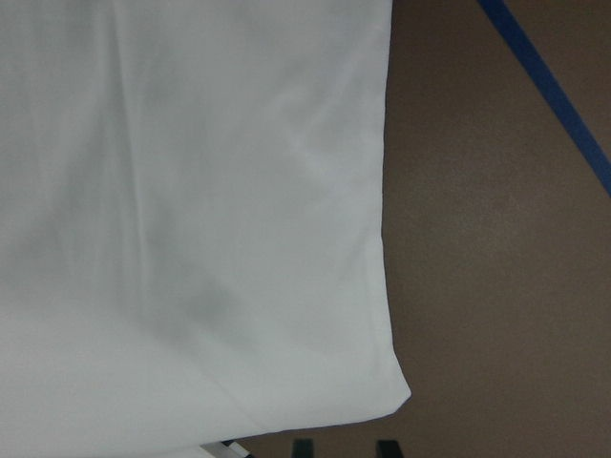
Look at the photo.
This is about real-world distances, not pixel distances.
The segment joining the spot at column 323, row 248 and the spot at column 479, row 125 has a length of 10 cm.
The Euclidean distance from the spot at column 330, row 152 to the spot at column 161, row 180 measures 8 cm.
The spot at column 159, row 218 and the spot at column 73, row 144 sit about 5 cm from each other.
